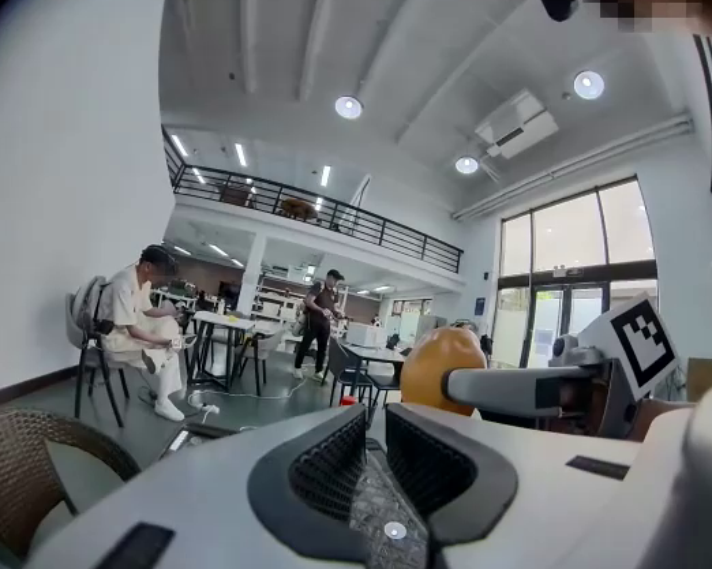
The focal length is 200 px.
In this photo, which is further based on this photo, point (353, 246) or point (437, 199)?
point (437, 199)

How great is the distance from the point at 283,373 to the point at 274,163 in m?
6.27

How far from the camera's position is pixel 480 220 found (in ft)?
16.52

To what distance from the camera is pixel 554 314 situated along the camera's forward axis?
2870 millimetres

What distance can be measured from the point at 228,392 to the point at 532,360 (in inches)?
193.89

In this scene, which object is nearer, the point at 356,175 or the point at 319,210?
the point at 319,210

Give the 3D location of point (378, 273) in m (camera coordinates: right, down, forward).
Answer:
(0.614, -0.306, 5.635)

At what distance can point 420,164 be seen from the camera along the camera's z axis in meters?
5.19

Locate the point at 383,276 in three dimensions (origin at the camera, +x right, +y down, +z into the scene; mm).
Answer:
(781, -237, 5752)

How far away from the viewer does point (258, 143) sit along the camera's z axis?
17.074ft

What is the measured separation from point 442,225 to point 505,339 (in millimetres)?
3489

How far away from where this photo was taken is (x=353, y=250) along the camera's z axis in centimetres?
449.2

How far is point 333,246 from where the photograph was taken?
14.373 feet

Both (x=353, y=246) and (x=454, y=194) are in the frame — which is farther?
(x=454, y=194)

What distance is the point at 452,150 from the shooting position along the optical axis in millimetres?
4462

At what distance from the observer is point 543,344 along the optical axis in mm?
2913

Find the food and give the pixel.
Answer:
[439, 363]

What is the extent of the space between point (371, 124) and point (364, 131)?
250 millimetres
